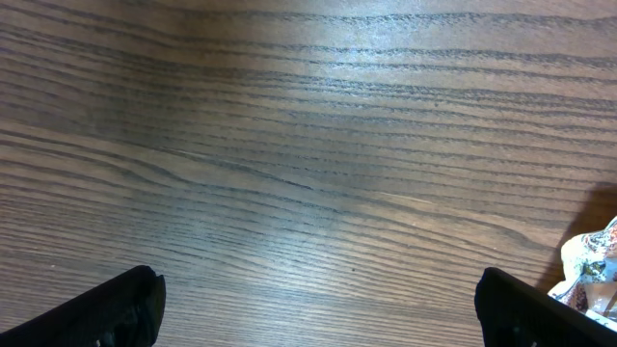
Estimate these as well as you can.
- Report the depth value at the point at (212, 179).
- 15.5 centimeters.
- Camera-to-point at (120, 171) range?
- 14.9 centimeters.
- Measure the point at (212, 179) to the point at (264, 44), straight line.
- 6.8 centimeters.
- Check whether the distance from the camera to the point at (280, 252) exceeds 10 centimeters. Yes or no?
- Yes.
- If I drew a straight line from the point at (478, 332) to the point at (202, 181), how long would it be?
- 21.2 centimeters.
